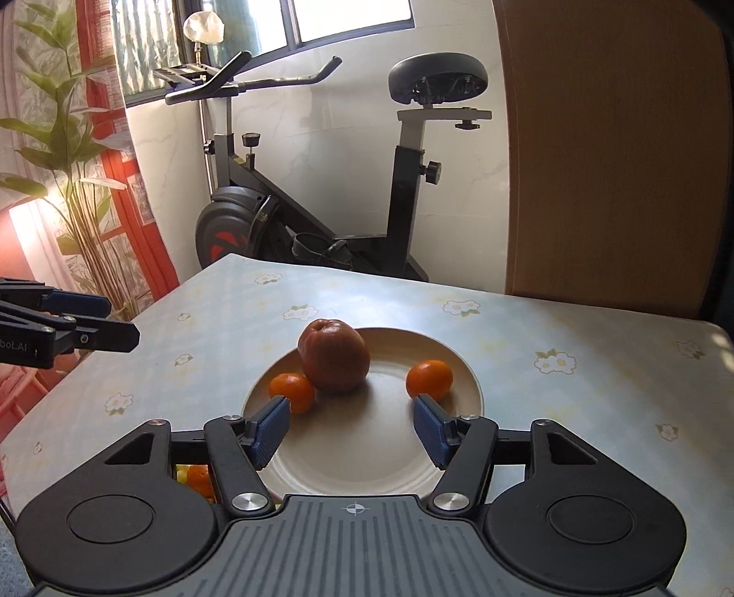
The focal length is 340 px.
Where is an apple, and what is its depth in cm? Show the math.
Location: (335, 355)
Edges: (333, 319), (333, 393)
Apparent span = 393 - 319 = 74 px
Physical span ≈ 6.3 cm
Distance = focal length × physical span / apparent span = 340 × 6.3 / 74 = 28.9 cm
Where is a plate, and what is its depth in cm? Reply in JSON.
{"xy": [355, 444], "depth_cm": 25.9}
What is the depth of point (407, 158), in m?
0.691
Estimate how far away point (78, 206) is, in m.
0.590
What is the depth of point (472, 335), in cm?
35.1
